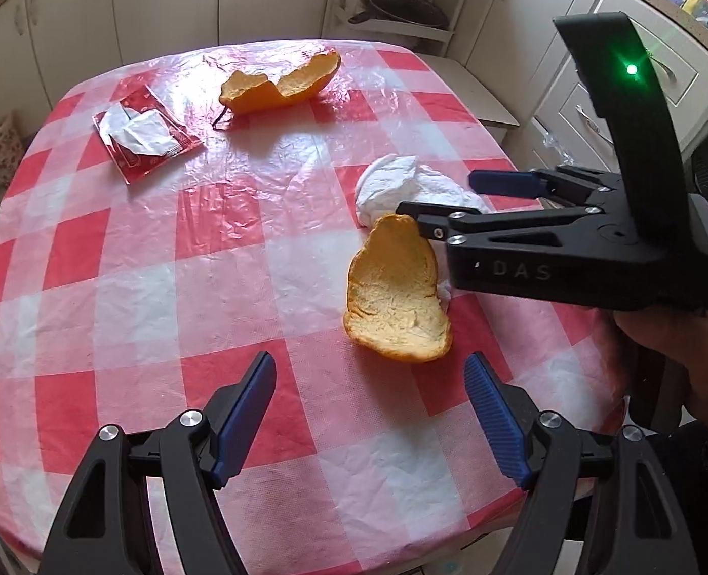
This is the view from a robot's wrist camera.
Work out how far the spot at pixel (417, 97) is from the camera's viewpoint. Depth: 27.5 cm.
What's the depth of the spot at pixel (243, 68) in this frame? It's roughly 25.8 cm from the lens.
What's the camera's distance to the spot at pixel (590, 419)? I'd estimate 14.1 cm.
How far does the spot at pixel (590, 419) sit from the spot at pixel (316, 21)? Looks like 123.0 cm.
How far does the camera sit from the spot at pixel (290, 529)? 10.4 cm or so.
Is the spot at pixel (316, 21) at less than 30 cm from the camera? No.
